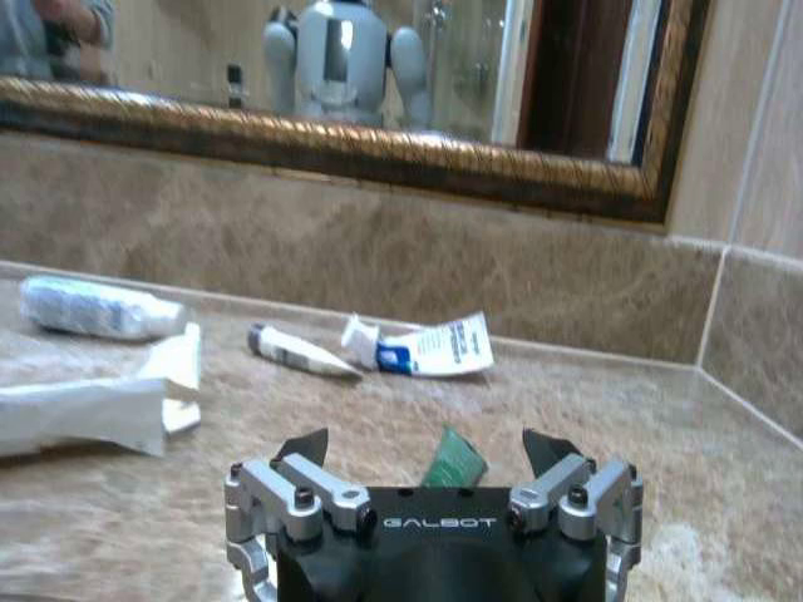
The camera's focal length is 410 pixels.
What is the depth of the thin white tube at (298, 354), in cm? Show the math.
Real size ≈ 11.3 cm
Endpoints: (247, 334), (356, 378)
Size in pixels = √((356 - 247)² + (378 - 334)²) = 118 px
Distance = focal length · real size / size in pixels = 410 · 11.3 / 118 = 39.3 cm
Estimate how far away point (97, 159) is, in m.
0.508
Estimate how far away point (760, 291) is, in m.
0.447
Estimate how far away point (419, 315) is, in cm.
52.7
